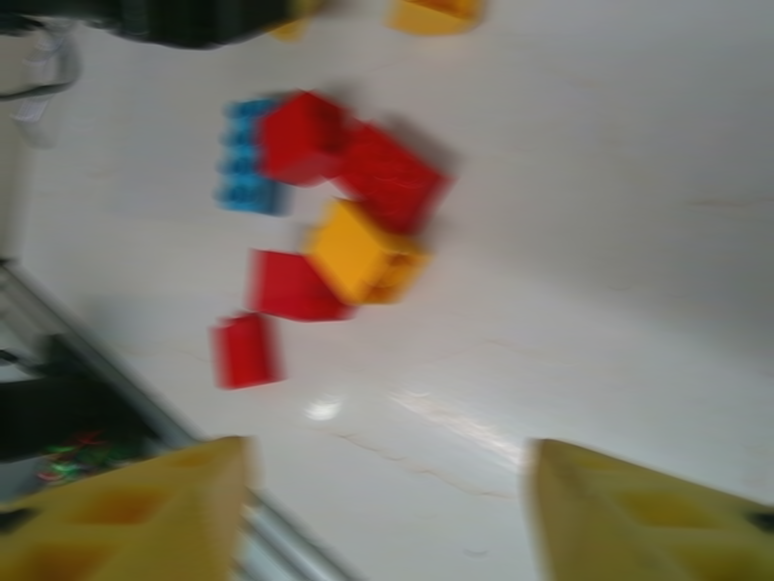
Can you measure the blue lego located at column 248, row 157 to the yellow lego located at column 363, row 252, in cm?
11.2 centimeters.
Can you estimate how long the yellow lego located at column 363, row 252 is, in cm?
4.9 centimeters.
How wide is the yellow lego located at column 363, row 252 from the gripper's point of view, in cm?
3.5 centimeters.
